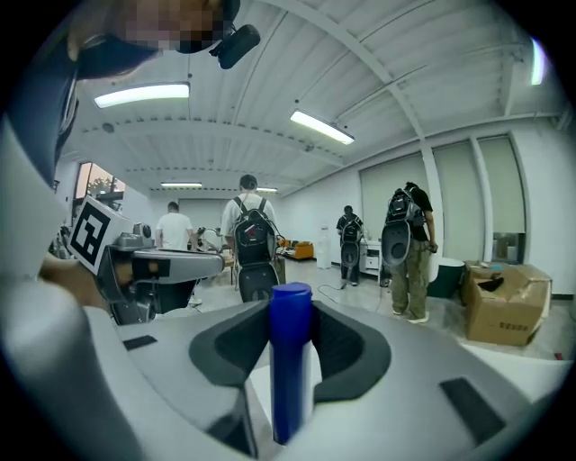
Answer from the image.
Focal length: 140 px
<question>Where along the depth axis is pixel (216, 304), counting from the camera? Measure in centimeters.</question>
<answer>I'd say 197.0 centimeters.</answer>
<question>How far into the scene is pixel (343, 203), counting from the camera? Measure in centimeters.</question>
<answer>It's 384.8 centimeters away.</answer>
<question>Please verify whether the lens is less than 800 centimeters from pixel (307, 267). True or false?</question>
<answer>True</answer>
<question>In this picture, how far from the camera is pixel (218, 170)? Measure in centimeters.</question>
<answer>The camera is 368.9 centimeters from pixel (218, 170).</answer>
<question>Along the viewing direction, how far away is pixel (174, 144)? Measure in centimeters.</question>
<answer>Maybe 205.4 centimeters.</answer>
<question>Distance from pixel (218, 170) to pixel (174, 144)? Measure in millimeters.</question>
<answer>Around 1654 millimeters.</answer>
